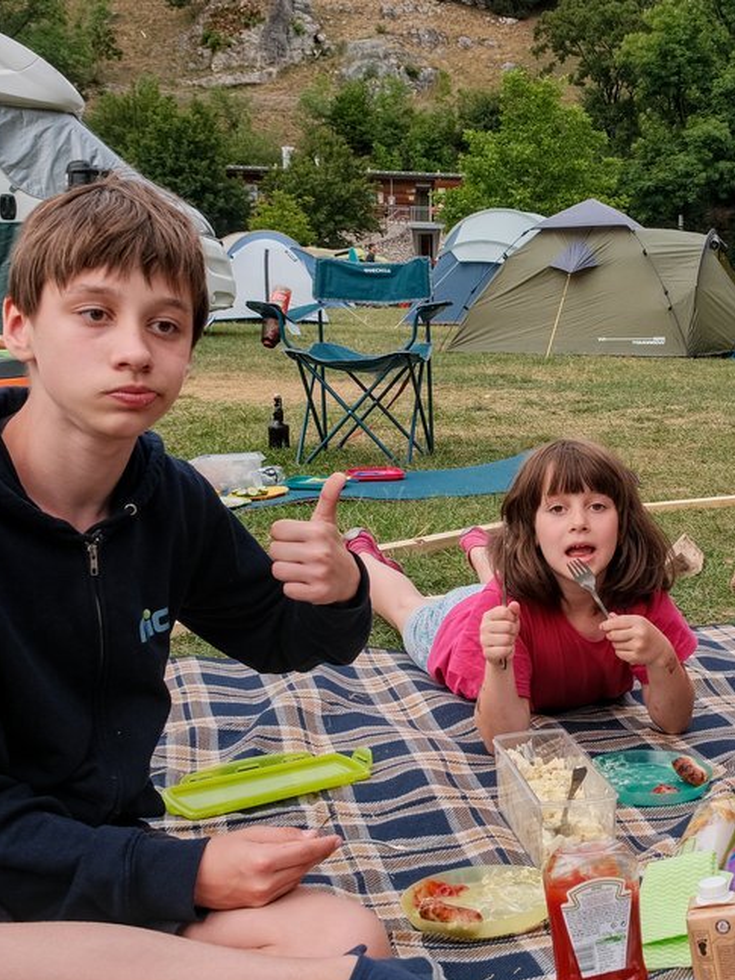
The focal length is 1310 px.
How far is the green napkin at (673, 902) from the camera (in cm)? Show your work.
Opposite edges: (679, 853), (679, 968)
True span ≈ 22.5 cm
Span in the image = 968 - 853 = 115 px
Distance from the camera = focal length × true span / span in the image = 1310 × 22.5 / 115 = 256.3 cm
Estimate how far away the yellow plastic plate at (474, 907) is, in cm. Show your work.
Opposite edges: (400, 906), (544, 889)
True span ≈ 29.1 cm
Span in the image = √((544 - 400)² + (906 - 889)²) = 145 px
Distance from the camera = focal length × true span / span in the image = 1310 × 29.1 / 145 = 262.9 cm
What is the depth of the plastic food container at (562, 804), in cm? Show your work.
Opposite edges: (497, 737), (544, 863)
True span ≈ 29.8 cm
Span in the image = √((544 - 497)² + (863 - 737)²) = 134 px
Distance from the camera = focal length × true span / span in the image = 1310 × 29.8 / 134 = 291.3 cm
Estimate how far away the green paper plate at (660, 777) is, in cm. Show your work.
Opposite edges: (597, 769), (710, 764)
True span ≈ 28.5 cm
Span in the image = √((710 - 597)² + (769 - 764)²) = 113 px
Distance from the camera = focal length × true span / span in the image = 1310 × 28.5 / 113 = 330.4 cm
